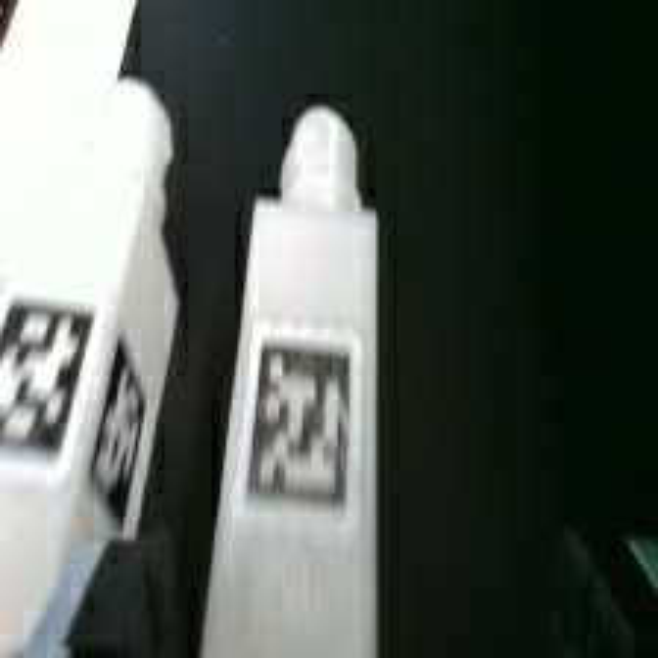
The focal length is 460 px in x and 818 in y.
What distance is the point at (145, 239) from the camera at?
Approx. 4.4 inches.
At what distance from the camera does the point at (603, 42) appear?
Approx. 7.0 inches.
What distance separates the point at (633, 465) from the camera?
Approx. 4.8 inches.
